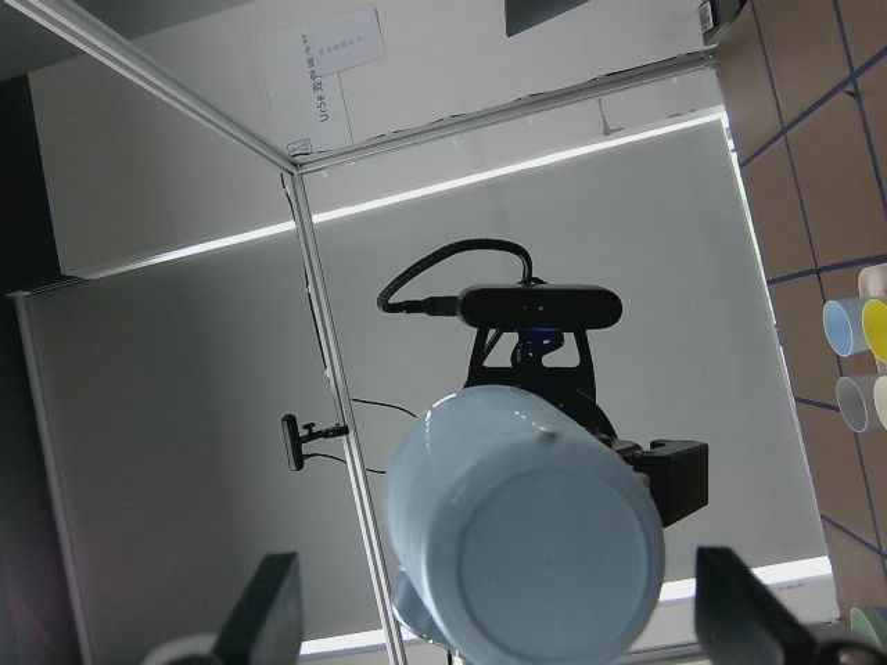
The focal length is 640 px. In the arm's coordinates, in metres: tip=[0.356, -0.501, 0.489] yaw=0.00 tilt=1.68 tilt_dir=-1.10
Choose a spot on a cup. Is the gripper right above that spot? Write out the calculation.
Cup: pixel (527, 556)
Going straight down, the gripper lands: right of the picture
Error right in the picture ≈ 0.021 m, ignoring height (the point only appears left of the landing spot because of the viewpoint)
Error up in the picture ≈ -0.016 m
Picture right, in the arm's axes = (cos(yaw), sin(yaw)) = (cos(0.00), sin(0.00)) = (1.000, 0.000)
Picture up, in the arm's axes = (-sin(yaw), cos(yaw)) = (0.000, 1.000)
Move = error right × picture right + error up × picture up = 0.021 × (1.000, 0.000) + (-0.016) × (0.000, 1.000) = (0.021, -0.016) m
New position = tip + move = (0.356, -0.501) + (0.021, -0.016) = (0.377, -0.517) m
Length of the move = √(0.021² + (-0.016)²) = 0.026 m
Lined up (within 0.02 m)? 0.026 ≥ 0.02, so no
